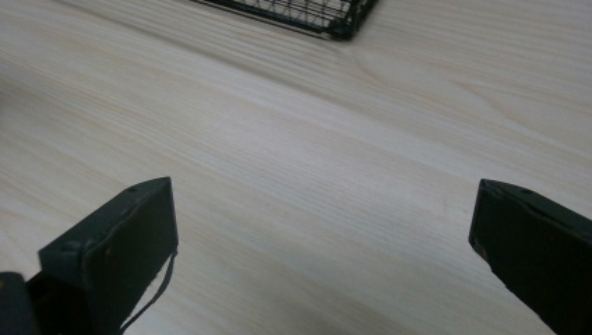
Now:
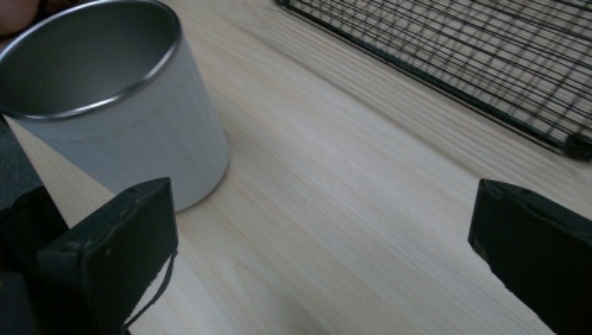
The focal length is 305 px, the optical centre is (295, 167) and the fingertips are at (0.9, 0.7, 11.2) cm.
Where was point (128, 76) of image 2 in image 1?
out of view
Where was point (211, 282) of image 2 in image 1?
out of view
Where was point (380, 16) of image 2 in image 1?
out of view
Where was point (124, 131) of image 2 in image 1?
out of view
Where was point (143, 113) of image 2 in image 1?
out of view
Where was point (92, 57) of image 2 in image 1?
out of view
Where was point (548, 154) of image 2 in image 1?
[317, 41]
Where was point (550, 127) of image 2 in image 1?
[314, 18]
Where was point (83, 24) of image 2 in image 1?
out of view
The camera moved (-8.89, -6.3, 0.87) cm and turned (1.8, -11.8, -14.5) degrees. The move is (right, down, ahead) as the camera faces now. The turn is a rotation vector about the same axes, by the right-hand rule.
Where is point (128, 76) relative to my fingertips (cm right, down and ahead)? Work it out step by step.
In image 1: out of view, so can't triangulate
Depth ≈ 19.0 cm
Right of the camera = (x - centre x) · depth / focal length = (128 - 295) · 19.0 / 305 = -10.4 cm
Down from the camera = (y - centre y) · depth / focal length = (76 - 167) · 19.0 / 305 = -5.7 cm
From the fingertips = (right, down, depth) - fingertips = (-10.4, -5.7, 19.0) - (0.9, 0.7, 11.2) = (-11.3, -6.4, 7.8) cm
Would closing now pinch that exact spot? no
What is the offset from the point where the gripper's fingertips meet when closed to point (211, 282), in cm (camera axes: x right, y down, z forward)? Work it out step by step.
In image 1: out of view, so can't triangulate
Depth ≈ 17.6 cm
Right of the camera = (x - centre x) · depth / focal length = (211 - 295) · 17.6 / 305 = -4.8 cm
Down from the camera = (y - centre y) · depth / focal length = (282 - 167) · 17.6 / 305 = 6.6 cm
From the fingertips = (right, down, depth) - fingertips = (-4.8, 6.6, 17.6) - (0.9, 0.7, 11.2) = (-5.7, 5.9, 6.4) cm
Would closing now pinch that exact spot? no
